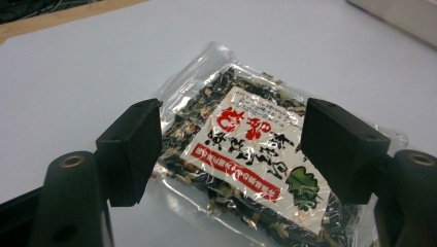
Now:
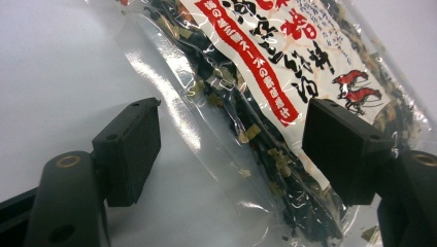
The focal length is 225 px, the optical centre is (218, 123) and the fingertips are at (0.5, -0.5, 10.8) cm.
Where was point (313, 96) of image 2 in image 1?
[285, 172]
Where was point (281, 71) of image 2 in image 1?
[257, 167]
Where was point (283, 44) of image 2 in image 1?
[252, 147]
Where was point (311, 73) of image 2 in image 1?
[277, 156]
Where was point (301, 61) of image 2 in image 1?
[267, 152]
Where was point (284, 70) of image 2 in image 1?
[259, 164]
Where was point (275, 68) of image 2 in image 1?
[252, 167]
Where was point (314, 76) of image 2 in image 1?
[280, 157]
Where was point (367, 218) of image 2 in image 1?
[367, 237]
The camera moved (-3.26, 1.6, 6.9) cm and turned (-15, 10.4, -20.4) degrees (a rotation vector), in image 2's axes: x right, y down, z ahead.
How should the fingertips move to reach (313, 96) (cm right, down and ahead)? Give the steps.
In image 1: (285, 172)
Lens distortion: small
Corrected for the turn = (285, 172) rotated by (15, -10.4, 20.4) degrees = (232, 125)
Parallax in x = 232 - 313 = -81 px
Pixels from centre = 232 - 218 = 14 px
Depth = (focal length · move right - pixels from centre · move ahead) / parallax = (225 · (-3.26) - 14 · 6.9) / (-81) = (-733.5 - 96.6) / (-81) = -830.1 / (-81) = 10.2 cm
Right of the camera = (x - centre x) · depth / focal length = (313 - 218) · 10.2 / 225 = 4.3 cm
Down from the camera = (y - centre y) · depth / focal length = (96 - 123) · 10.2 / 225 = -1.2 cm
Offset = (right, down, depth) - fingertips = (4.3, -1.2, 10.2) - (0.5, -0.5, 10.8) = (3.8, -0.7, -0.6) cm
Would closing now pinch that exact spot? maybe
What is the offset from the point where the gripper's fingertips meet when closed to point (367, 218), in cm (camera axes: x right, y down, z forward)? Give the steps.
In image 1: (367, 237)
Lens distortion: small
Corrected for the turn = (367, 237) rotated by (15, -10.4, 20.4) degrees = (273, 195)
Parallax in x = 273 - 367 = -94 px
Pixels from centre = 273 - 218 = 55 px
Depth = (focal length · move right - pixels from centre · move ahead) / parallax = (225 · (-3.26) - 55 · 6.9) / (-94) = (-733.5 - 379.5) / (-94) = -1113 / (-94) = 11.8 cm
Right of the camera = (x - centre x) · depth / focal length = (367 - 218) · 11.8 / 225 = 7.8 cm
Down from the camera = (y - centre y) · depth / focal length = (218 - 123) · 11.8 / 225 = 5.0 cm
Offset = (right, down, depth) - fingertips = (7.8, 5.0, 11.8) - (0.5, -0.5, 10.8) = (7.3, 5.5, 1.0) cm
Would closing now pinch that exact spot? no
